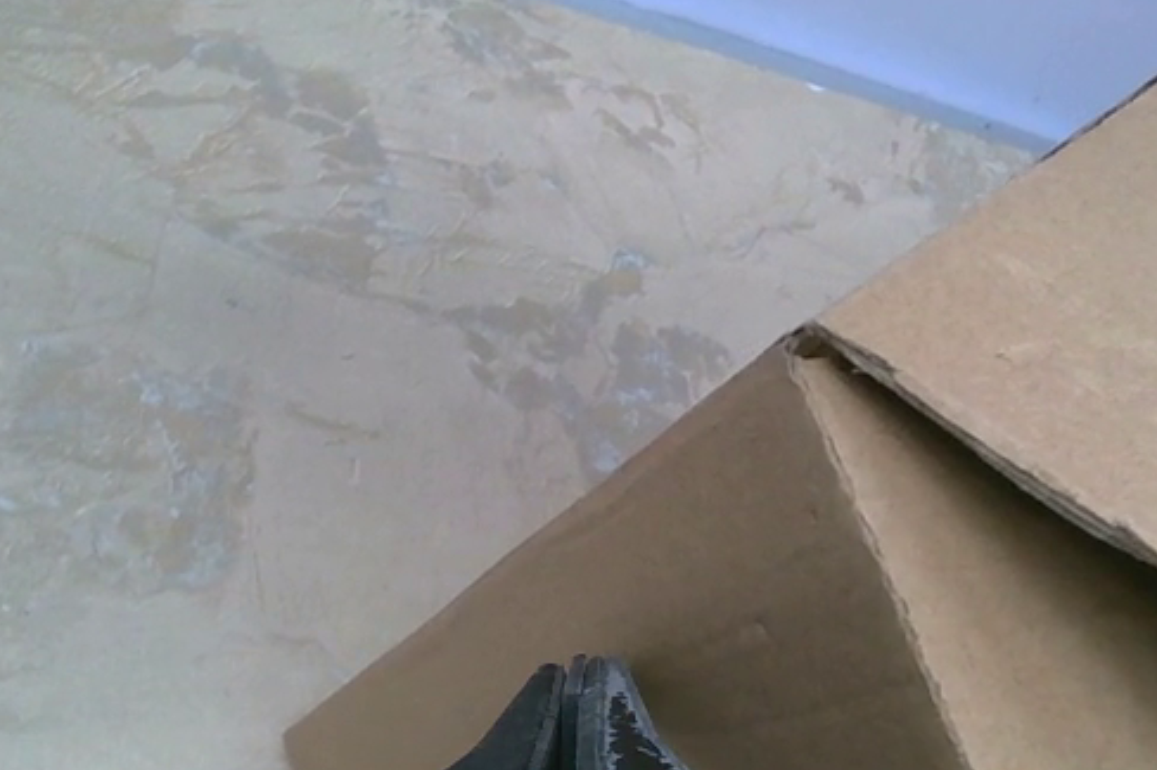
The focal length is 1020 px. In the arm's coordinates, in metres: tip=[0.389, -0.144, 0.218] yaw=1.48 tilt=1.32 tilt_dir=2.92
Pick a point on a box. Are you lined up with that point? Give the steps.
Box: pixel (1008, 569)
Spot straight below the gripper: (582, 673)
Gap right in the image: about 0.021 m
Gap up in the image: about -0.002 m
Image right, in the arm's axes = (cos(yaw), sin(yaw)) = (cos(1.48), sin(1.48)) = (0.091, 0.996)
Image up, in the arm's axes = (-sin(yaw), cos(yaw)) = (-0.996, 0.091)
Move = gap right * image right + gap up * image up = 0.021 * (0.091, 0.996) + (-0.002) * (-0.996, 0.091) = (0.004, 0.021) m
Goal = tip + move = (0.389, -0.144) + (0.004, 0.021) = (0.393, -0.123) m
Distance to move = sqrt(0.004^2 + 0.021^2) = 0.021 m
Lined up (within 0.02 m)? 0.021 >= 0.02, so no
